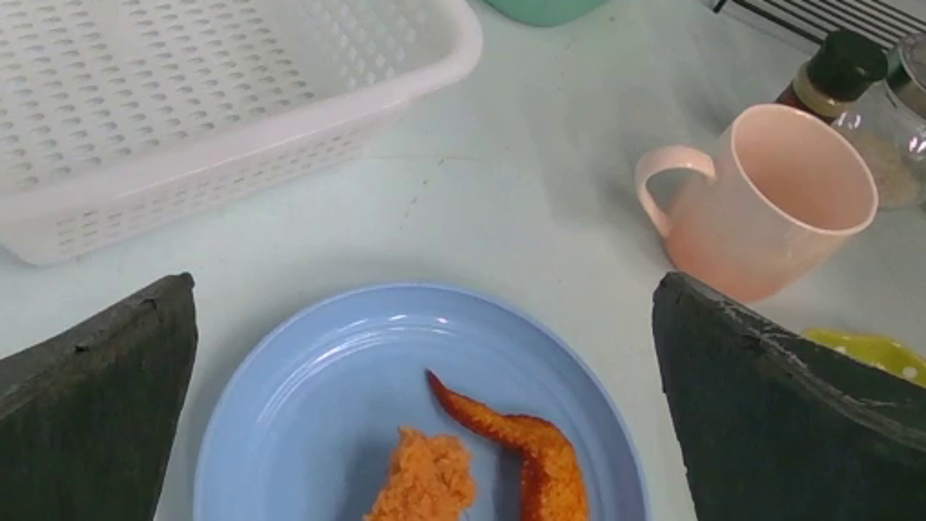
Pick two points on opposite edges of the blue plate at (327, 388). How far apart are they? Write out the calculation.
Physical size ≈ 19.4 cm
Edges: (201, 457), (635, 457)
Apparent size = 635 - 201 = 434 px
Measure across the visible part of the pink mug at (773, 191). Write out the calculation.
Physical size ≈ 11.7 cm
Edges: (665, 246), (856, 151)
Apparent size = √((856 - 665)² + (246 - 151)²) = 213 px
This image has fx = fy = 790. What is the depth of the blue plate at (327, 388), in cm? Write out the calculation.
Distance = focal length × physical size / apparent size = 790 × 19.4 / 434 = 35.3 cm
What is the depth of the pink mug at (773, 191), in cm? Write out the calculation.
Distance = focal length × physical size / apparent size = 790 × 11.7 / 213 = 43.4 cm
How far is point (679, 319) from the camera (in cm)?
13.4
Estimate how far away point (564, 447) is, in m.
0.363
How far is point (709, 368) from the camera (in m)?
0.120
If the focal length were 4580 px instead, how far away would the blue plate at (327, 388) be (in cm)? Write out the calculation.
Distance = focal length × physical size / apparent size = 4580 × 19.4 / 434 = 204.7 cm
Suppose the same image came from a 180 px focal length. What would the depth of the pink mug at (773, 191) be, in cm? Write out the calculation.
Distance = focal length × physical size / apparent size = 180 × 11.7 / 213 = 9.9 cm
